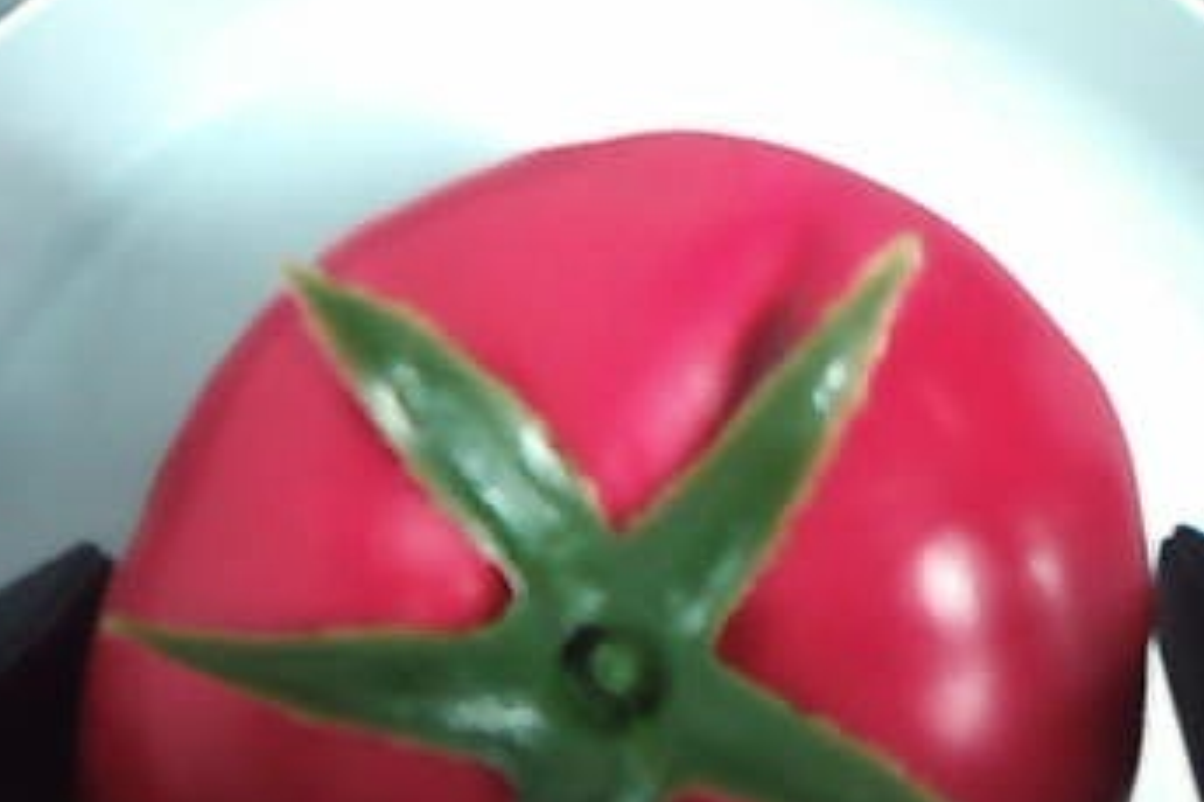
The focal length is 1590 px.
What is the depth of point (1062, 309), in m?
0.183
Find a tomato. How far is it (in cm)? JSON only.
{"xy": [698, 705], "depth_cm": 9.2}
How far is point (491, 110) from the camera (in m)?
0.182
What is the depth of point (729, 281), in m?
0.105
